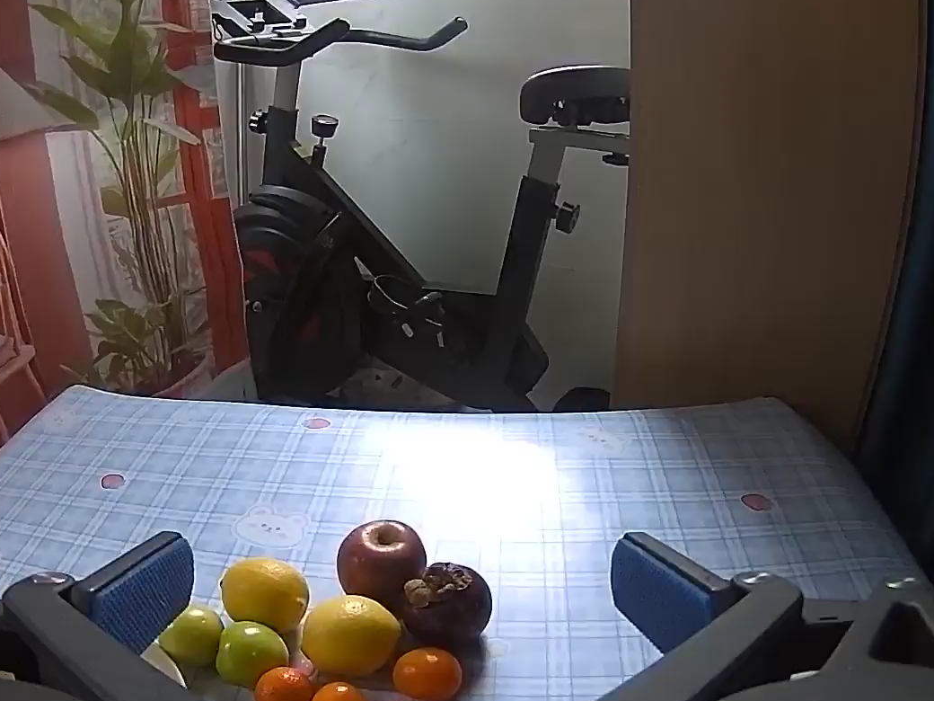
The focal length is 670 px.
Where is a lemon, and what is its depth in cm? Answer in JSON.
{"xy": [350, 634], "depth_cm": 39.6}
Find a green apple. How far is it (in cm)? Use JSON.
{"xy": [251, 650], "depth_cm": 39.4}
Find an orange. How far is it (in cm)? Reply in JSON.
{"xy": [426, 674], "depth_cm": 38.5}
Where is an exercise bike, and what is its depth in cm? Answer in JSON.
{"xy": [336, 297], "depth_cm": 140.3}
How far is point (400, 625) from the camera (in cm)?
45.0
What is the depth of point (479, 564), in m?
0.503
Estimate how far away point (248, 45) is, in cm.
105.3
